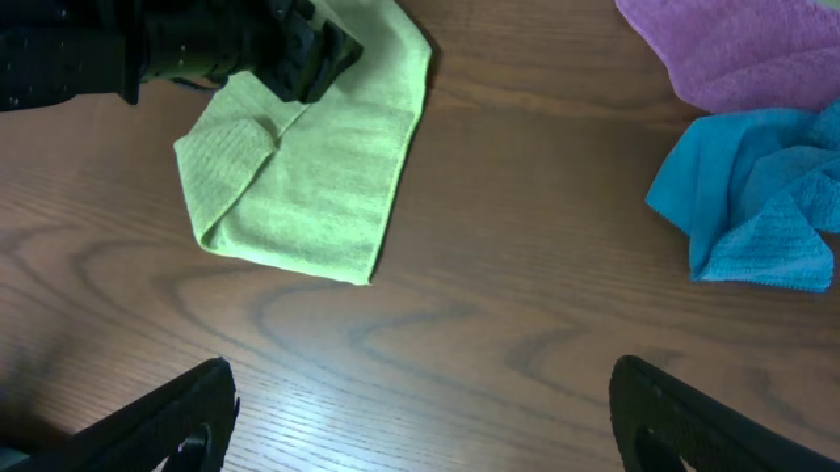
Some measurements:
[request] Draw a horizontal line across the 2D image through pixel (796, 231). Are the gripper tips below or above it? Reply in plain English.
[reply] The gripper tips appear below pixel (796, 231) in the 2D image.
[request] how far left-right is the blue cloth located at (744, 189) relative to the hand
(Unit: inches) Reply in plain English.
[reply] Roughly 8.9 inches right.
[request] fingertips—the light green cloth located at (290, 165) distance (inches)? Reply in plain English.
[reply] Approximately 13.9 inches.
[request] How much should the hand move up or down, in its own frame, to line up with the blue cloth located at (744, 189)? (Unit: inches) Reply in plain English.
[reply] It's 0.9 inches down in the gripper's frame.
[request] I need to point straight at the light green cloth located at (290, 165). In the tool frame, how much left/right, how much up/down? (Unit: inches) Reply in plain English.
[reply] You'd move 4.8 inches left and 1.6 inches down.
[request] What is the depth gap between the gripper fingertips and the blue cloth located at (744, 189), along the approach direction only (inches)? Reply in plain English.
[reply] It's 8.2 inches.
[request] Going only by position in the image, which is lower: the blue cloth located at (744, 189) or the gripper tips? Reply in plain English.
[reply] In the image, the gripper tips appear lower than the blue cloth located at (744, 189).
